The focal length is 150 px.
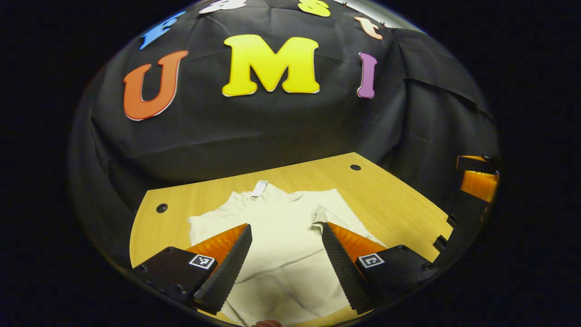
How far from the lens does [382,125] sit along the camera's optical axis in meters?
0.74

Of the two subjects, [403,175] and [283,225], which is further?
[403,175]

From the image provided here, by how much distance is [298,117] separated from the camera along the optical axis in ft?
1.85

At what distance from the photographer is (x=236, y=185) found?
0.53 meters

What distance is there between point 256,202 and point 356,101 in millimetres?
682

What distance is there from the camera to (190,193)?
0.46 meters

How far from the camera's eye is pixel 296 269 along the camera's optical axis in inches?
9.04

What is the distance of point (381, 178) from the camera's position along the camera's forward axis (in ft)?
1.91

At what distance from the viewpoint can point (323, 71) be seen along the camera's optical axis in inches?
18.34

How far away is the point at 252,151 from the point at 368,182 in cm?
51.0

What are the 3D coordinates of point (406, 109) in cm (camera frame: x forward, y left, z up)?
(65.5, -76.7, 42.3)

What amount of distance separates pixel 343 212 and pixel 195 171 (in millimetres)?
576

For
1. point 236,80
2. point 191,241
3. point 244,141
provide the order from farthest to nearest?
point 244,141 > point 236,80 > point 191,241

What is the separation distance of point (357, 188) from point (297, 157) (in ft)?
1.01

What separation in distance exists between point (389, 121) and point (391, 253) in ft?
3.14

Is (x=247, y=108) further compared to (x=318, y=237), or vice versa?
(x=247, y=108)

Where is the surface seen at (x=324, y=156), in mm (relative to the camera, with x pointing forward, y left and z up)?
(733, -179, 58)

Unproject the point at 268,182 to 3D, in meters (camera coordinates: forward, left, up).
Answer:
(0.562, 0.081, -0.072)

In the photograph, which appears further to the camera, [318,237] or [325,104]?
[325,104]

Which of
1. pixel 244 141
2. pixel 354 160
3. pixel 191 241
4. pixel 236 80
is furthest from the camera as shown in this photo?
pixel 354 160

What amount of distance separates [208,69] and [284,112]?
0.36m

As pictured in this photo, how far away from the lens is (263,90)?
45.4 centimetres

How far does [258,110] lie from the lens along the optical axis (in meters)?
0.49
